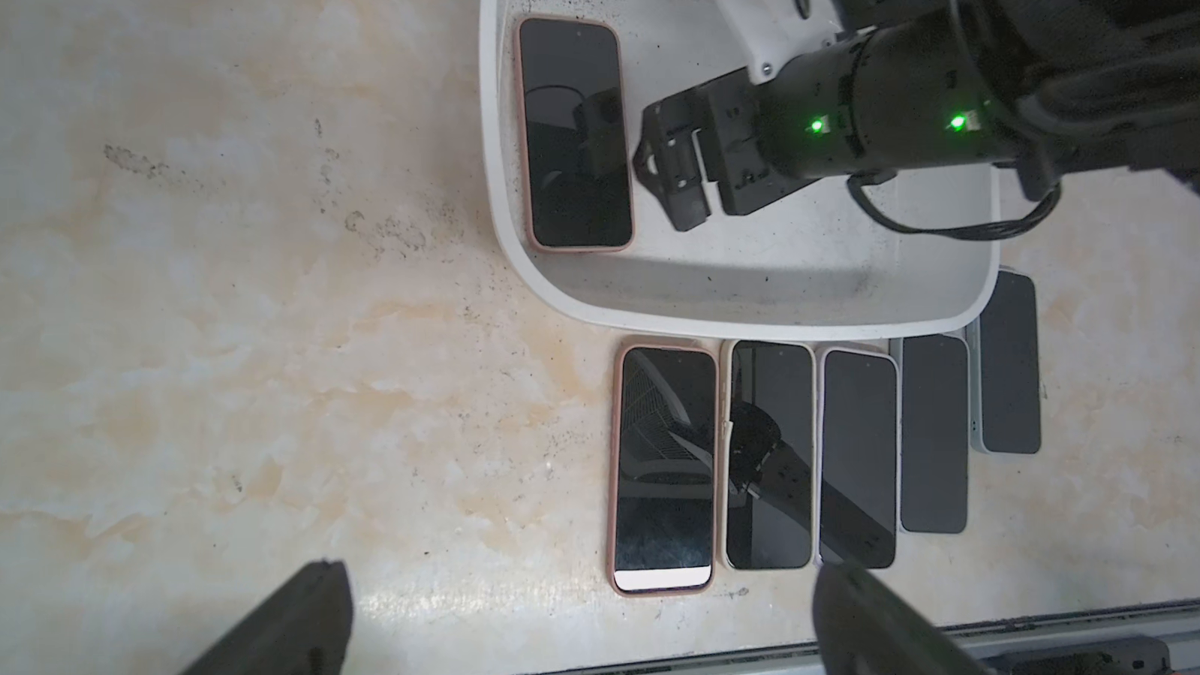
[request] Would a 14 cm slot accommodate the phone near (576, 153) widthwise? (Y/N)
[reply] Y.
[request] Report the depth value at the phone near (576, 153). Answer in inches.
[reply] 13.0 in.
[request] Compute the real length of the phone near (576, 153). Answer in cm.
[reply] 14.6 cm.
